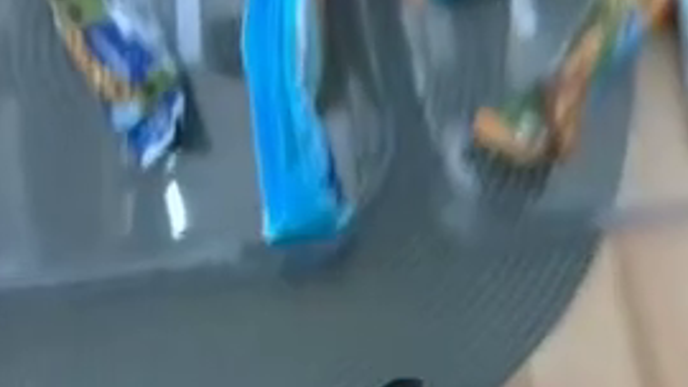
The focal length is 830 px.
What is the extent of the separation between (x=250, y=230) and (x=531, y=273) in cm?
11.6

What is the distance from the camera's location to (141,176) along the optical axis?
34.9 centimetres

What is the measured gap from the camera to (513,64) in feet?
1.22

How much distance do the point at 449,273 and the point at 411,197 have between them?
0.120 ft

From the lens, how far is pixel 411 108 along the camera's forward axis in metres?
0.37

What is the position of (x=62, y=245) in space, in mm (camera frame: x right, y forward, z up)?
(-107, 345, -21)

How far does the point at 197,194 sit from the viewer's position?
1.141ft

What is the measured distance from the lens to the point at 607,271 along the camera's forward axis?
1.127ft

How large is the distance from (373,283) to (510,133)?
83mm

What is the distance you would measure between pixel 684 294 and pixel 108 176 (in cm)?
24.4

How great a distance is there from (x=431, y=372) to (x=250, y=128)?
124 millimetres

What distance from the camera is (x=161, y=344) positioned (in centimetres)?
33.2

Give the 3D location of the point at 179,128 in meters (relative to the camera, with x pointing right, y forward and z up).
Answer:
(-0.063, 0.349, 0.025)

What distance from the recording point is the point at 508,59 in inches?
14.72

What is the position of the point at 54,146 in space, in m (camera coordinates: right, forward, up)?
(-0.112, 0.356, 0.017)

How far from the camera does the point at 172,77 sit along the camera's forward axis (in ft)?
1.15

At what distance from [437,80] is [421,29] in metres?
0.03

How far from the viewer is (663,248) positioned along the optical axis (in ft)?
1.14
